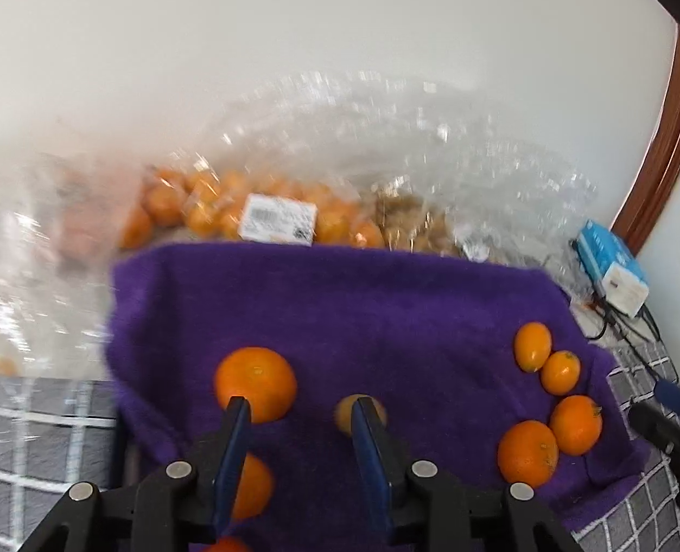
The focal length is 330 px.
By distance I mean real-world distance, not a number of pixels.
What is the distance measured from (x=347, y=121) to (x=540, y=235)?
26.3 centimetres

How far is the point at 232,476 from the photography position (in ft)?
0.234

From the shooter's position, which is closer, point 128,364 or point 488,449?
point 128,364

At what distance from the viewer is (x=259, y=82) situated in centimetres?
27.8

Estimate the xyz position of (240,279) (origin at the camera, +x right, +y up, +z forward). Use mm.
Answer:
(-63, -2, 205)

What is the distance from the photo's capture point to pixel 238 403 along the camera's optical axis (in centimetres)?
9.9

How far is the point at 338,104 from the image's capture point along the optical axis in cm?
24.6

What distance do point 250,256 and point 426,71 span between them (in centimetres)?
27.1

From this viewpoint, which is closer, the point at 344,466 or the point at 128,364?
the point at 128,364

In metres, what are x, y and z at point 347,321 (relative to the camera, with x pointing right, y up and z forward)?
(0.005, -0.030, 0.220)

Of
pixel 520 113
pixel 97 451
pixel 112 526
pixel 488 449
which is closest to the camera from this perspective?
pixel 112 526

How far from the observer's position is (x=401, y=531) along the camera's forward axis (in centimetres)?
5.9

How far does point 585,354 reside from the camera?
0.701ft

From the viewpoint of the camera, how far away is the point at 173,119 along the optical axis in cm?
27.9

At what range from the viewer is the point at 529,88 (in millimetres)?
316

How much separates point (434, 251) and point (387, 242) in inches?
1.68

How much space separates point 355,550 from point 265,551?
0.138ft

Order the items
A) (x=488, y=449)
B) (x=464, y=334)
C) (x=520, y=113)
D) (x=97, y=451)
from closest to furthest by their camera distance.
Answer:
(x=97, y=451) < (x=488, y=449) < (x=464, y=334) < (x=520, y=113)

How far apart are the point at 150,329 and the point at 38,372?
84 mm

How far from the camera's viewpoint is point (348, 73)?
28.9cm

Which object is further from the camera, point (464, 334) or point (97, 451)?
point (464, 334)

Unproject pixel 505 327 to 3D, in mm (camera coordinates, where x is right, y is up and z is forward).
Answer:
(139, -38, 252)

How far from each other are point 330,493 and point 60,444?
14.6 centimetres
